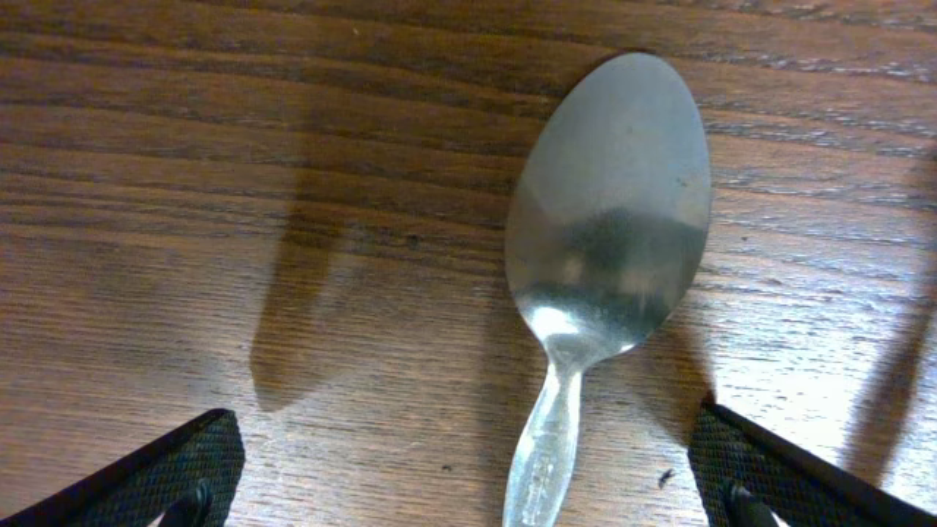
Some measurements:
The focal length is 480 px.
What lateral correction lines the TCP up with the spoon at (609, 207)? (Unit: cm) Leave out the unit. Positive means right. Answer: 2.2
Vertical misalignment, gripper frame, to the spoon: how much and which way? (Unit: cm) Leave out the unit. Positive means down. Answer: -4.8
